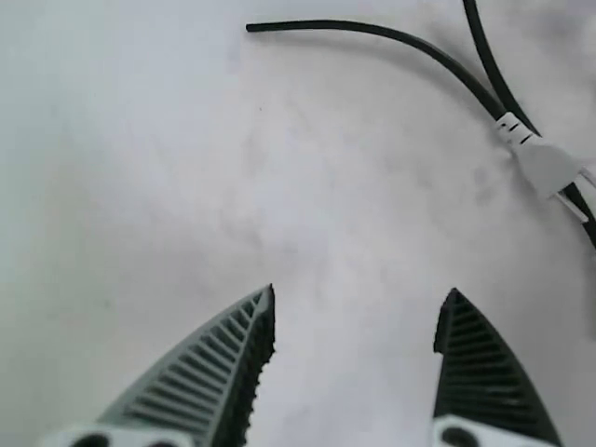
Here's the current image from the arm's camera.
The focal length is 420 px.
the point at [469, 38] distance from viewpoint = 0.19 m
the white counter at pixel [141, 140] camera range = 0.22 m
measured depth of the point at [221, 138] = 0.21 m
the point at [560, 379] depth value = 0.18 m
